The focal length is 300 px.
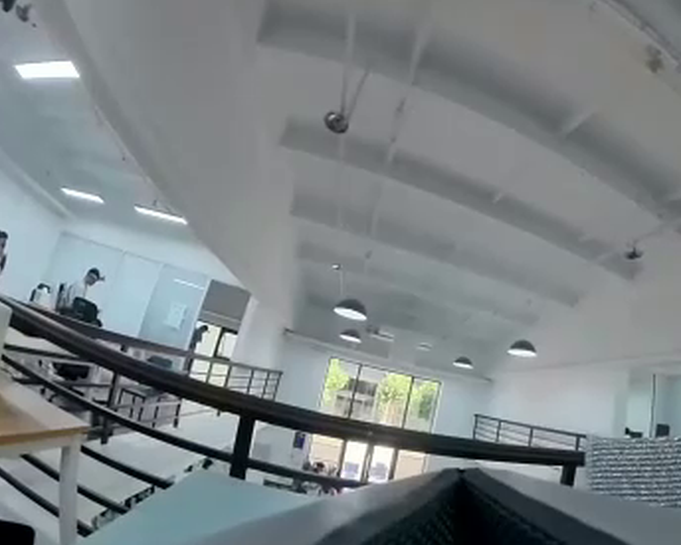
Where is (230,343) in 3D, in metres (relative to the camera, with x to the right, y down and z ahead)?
(-2.012, 1.213, 5.527)

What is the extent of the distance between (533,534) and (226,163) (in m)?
3.610

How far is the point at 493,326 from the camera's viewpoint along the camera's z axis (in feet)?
20.133

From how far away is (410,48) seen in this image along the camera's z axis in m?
2.402

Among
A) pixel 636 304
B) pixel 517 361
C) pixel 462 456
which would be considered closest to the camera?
pixel 462 456

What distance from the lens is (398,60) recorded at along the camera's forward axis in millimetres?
2430

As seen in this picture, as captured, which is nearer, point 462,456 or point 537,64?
point 462,456

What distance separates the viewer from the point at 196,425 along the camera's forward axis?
3.736 m

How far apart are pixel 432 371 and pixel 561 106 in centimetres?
578.2

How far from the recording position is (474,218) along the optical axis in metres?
3.948

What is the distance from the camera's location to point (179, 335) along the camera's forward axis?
540.0cm

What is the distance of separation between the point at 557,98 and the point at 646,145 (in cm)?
104.3

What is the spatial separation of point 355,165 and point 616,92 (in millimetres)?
2888

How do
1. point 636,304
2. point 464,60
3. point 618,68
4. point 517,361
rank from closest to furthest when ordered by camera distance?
point 618,68 → point 464,60 → point 636,304 → point 517,361

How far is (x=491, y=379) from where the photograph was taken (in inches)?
235.98

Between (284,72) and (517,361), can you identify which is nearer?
(284,72)

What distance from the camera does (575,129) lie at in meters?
2.200

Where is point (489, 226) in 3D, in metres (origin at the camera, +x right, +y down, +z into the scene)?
(2.080, -0.723, 3.952)

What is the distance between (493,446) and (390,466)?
6.308 metres

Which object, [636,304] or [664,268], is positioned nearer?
[664,268]

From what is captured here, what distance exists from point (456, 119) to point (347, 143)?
1412mm

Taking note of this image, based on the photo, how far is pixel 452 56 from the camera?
2.262 m

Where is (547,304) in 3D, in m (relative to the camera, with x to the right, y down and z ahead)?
(3.910, 0.517, 4.788)
